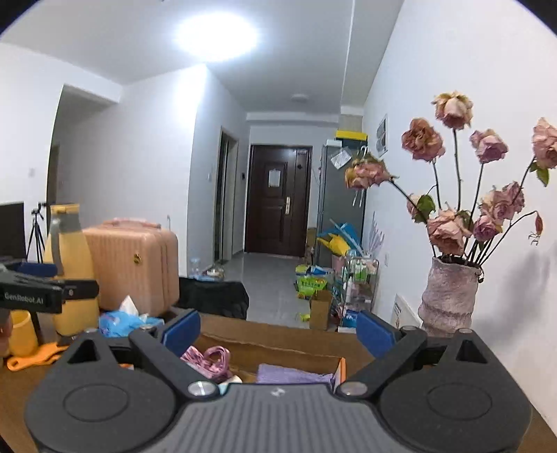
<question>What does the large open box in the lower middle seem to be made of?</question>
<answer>It seems to be made of cardboard.</answer>
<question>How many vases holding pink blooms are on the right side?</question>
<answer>There is one vase.</answer>
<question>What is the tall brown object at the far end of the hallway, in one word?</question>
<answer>Door</answer>
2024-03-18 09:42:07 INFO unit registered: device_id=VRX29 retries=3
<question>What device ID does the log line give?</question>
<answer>The device ID is VRX29.</answer>
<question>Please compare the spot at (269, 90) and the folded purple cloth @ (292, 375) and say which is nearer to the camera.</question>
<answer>the folded purple cloth @ (292, 375)</answer>
